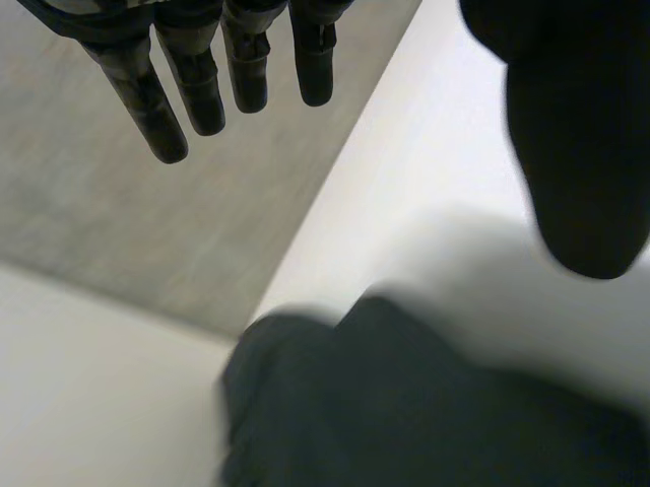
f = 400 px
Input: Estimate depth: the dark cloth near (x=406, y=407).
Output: 17.5 cm.
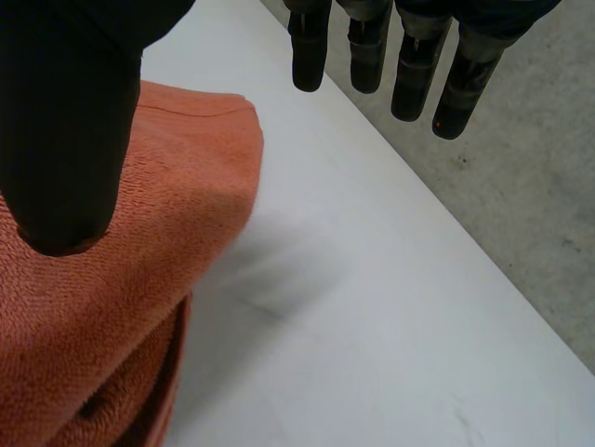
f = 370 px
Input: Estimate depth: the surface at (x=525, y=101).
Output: 56.2 cm.
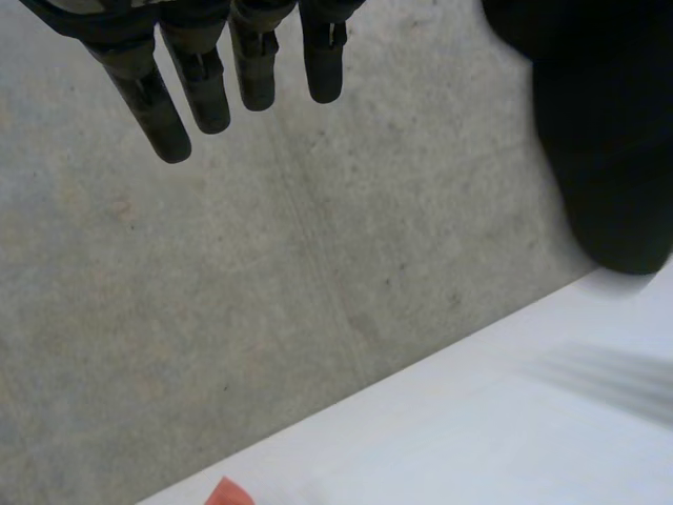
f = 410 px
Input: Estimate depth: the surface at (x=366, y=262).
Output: 70.3 cm.
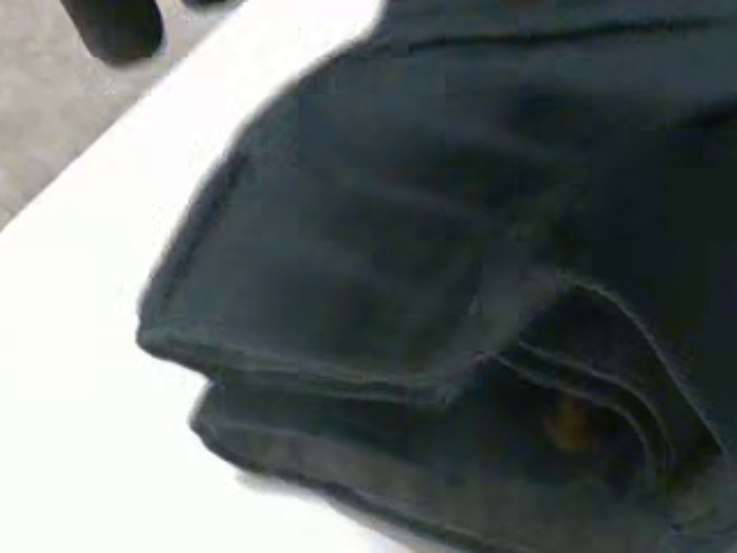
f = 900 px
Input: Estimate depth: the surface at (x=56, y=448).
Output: 38.3 cm.
